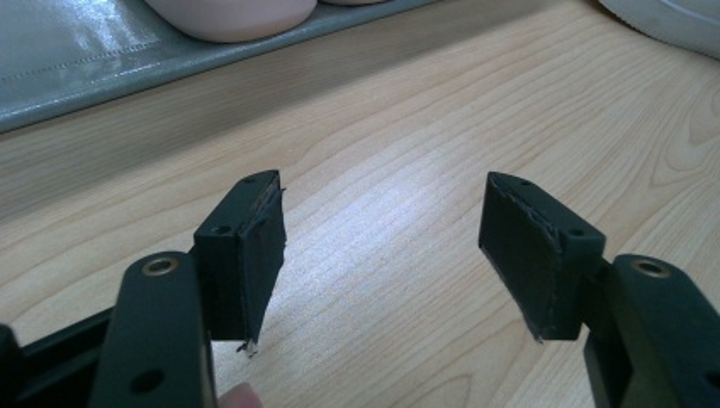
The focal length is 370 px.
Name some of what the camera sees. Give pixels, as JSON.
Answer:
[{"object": "pink shoe", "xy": [230, 12]}]

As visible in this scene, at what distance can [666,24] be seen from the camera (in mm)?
320

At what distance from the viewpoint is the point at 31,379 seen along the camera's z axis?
0.060m

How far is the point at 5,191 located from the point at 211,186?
0.254 feet

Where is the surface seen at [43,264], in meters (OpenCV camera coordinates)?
(-0.118, 0.022, 0.136)

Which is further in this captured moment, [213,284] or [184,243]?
[184,243]

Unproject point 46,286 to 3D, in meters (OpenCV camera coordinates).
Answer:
(-0.114, 0.030, 0.132)

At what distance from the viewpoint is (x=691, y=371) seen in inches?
1.95

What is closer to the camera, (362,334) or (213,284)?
(213,284)

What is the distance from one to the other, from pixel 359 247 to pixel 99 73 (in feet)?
0.506

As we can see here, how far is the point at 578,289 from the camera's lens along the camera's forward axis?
78 millimetres

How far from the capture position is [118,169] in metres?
0.162

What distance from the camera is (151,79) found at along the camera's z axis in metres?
0.186

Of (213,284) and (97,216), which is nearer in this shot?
(213,284)

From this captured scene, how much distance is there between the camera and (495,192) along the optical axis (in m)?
0.103

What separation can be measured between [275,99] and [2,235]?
129 millimetres

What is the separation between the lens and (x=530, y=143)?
22.6cm

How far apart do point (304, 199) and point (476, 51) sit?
7.04 inches
